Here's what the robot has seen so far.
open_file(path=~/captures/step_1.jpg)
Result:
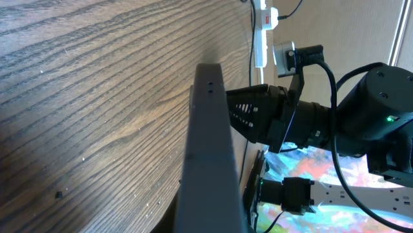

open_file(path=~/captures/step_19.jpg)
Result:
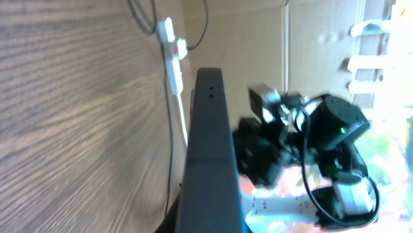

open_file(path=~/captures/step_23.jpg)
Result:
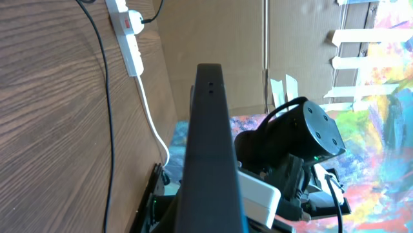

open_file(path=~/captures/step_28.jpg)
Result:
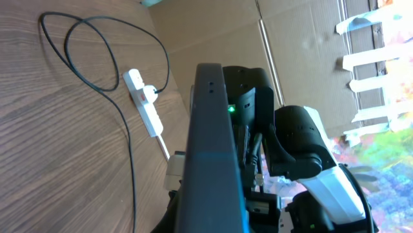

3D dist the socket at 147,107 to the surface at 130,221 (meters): 0.589
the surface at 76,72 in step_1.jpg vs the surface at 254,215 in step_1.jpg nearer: surface at 76,72 in step_1.jpg
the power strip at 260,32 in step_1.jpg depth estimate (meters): 0.548
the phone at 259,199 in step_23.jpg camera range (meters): 0.125
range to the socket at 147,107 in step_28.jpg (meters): 0.624
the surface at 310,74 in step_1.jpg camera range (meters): 0.923
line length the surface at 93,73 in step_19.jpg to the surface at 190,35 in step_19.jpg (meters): 0.743
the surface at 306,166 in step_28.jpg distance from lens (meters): 0.225
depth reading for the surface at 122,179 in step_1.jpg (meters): 0.171
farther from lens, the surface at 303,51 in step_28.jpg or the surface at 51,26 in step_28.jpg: surface at 303,51 in step_28.jpg
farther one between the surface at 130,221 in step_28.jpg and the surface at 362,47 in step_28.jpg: surface at 362,47 in step_28.jpg
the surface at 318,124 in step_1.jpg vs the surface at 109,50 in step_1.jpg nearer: surface at 109,50 in step_1.jpg
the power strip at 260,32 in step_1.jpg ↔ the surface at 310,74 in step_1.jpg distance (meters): 0.493
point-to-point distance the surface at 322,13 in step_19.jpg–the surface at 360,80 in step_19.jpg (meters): 0.350
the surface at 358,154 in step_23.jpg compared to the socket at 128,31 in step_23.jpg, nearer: socket at 128,31 in step_23.jpg
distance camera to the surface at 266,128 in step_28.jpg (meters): 0.221
